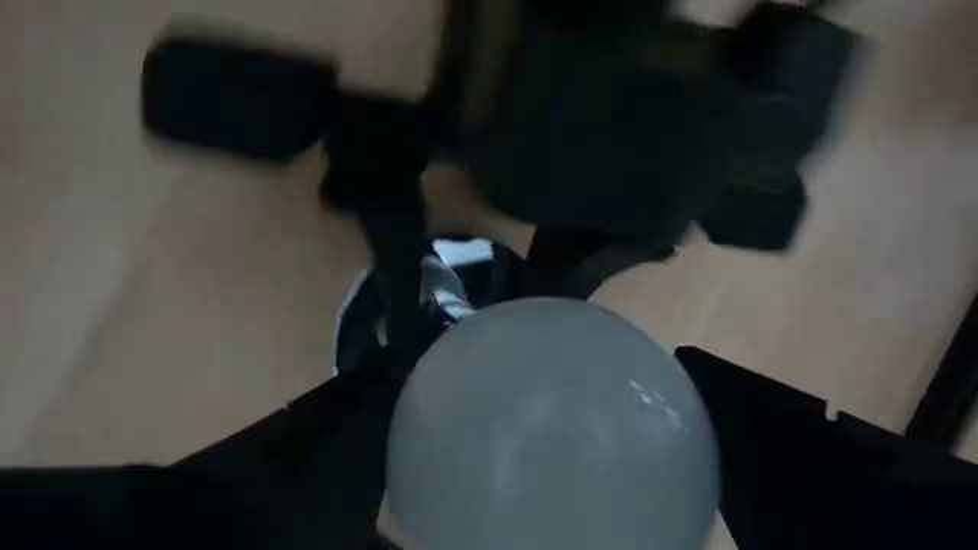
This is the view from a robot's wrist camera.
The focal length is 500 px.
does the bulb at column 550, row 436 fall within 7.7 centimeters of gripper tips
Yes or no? Yes.
